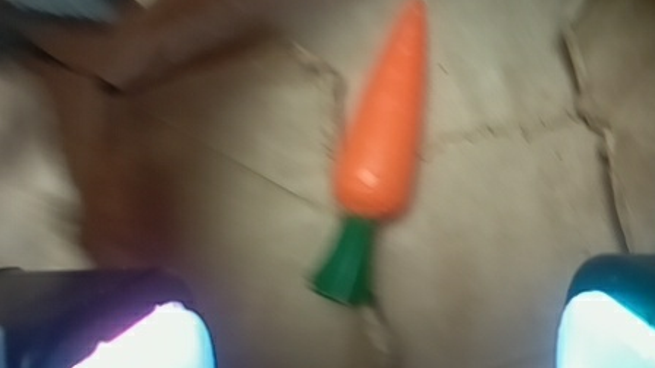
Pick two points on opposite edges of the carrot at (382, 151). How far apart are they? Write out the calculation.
Real size ≈ 3.1 cm
Endpoints: (341, 139), (418, 162)
Size in pixels = √((418 - 341)² + (162 - 139)²) = 80 px
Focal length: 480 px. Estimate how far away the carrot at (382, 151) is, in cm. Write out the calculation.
Depth = focal length · real size / size in pixels = 480 · 3.1 / 80 = 18.6 cm
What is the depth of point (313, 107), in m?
0.202
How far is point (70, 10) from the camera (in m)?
0.112
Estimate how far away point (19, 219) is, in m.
0.101
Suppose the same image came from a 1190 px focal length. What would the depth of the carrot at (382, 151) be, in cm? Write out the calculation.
Depth = focal length · real size / size in pixels = 1190 · 3.1 / 80 = 46.1 cm
